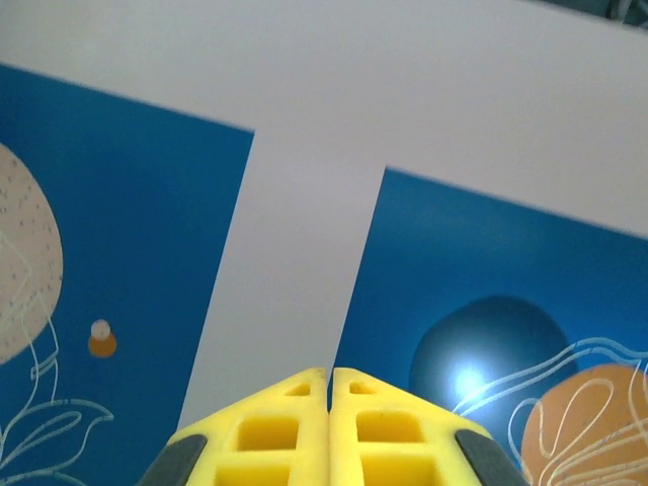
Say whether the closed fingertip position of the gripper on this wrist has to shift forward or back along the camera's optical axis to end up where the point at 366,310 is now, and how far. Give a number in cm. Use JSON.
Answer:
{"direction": "forward", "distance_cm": 26.9}

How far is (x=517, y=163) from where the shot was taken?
0.366 meters

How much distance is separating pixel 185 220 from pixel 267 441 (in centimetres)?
31.0

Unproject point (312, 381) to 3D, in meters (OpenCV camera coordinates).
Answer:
(-0.003, 0.031, 0.087)

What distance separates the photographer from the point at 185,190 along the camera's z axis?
35.8cm

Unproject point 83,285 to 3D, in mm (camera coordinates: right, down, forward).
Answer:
(-217, 38, 356)

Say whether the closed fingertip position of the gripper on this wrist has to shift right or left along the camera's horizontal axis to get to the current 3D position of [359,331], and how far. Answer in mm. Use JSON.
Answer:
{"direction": "right", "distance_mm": 31}

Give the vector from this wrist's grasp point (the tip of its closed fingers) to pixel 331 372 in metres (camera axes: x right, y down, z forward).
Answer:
(0.005, 0.083, 0.267)

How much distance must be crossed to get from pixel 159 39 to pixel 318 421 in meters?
0.390

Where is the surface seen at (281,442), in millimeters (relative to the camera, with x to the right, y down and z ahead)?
(-8, 38, 75)

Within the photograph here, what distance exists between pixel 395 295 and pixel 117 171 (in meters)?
0.275

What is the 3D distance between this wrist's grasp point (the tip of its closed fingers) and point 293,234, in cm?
27.3

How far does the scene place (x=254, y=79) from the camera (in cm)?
36.0

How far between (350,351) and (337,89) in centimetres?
23.9

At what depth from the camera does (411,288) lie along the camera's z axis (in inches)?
14.33

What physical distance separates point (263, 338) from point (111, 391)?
0.476 ft

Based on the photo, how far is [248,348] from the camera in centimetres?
36.0

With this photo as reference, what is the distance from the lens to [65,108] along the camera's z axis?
355 millimetres

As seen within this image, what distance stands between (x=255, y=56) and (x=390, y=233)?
0.664ft

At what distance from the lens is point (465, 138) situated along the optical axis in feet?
1.198

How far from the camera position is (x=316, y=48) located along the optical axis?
1.187 ft

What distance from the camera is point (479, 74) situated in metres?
0.365
